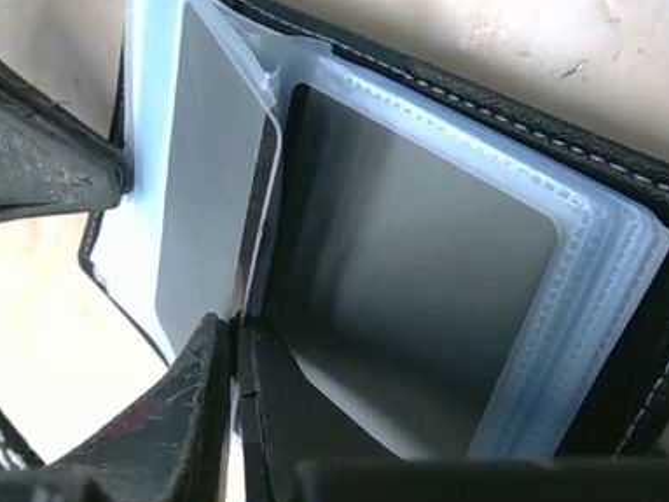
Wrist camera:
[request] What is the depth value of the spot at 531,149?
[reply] roughly 12 cm
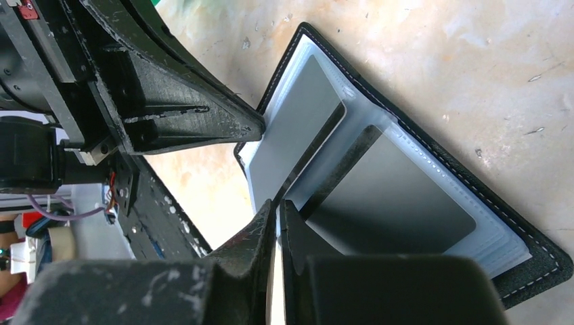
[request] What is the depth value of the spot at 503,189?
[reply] roughly 10 cm
